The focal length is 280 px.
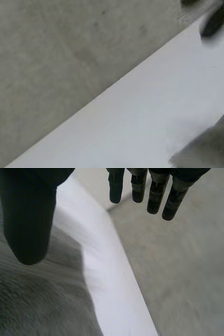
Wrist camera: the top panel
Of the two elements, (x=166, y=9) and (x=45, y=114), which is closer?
(x=45, y=114)

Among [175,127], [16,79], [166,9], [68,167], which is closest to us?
[175,127]

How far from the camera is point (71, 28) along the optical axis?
68.5 centimetres

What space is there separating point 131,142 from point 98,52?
11.95 inches

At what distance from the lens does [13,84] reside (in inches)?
25.25

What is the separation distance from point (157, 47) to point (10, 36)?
38.9 centimetres

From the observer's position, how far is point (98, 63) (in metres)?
0.72

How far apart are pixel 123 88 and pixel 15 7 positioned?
0.31 meters

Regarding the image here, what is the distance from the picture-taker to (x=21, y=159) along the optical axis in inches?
25.18

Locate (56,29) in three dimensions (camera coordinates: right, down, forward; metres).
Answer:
(-0.133, -0.129, 0.670)

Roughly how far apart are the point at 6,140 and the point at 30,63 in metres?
0.18

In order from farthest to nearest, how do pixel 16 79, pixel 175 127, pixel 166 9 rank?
1. pixel 166 9
2. pixel 16 79
3. pixel 175 127

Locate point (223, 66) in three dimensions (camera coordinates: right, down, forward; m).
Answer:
(0.204, -0.032, 0.513)

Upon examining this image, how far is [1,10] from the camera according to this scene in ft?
2.02

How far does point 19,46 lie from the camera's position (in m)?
0.64

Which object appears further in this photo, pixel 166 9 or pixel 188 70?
pixel 166 9

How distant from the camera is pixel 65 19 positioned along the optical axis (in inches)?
26.64

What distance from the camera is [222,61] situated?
0.53 m

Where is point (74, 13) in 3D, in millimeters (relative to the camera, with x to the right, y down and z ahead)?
(-91, -173, 686)

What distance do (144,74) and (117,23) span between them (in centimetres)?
15.6

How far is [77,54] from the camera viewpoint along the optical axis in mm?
698

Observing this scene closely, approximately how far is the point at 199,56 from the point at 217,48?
0.04 meters
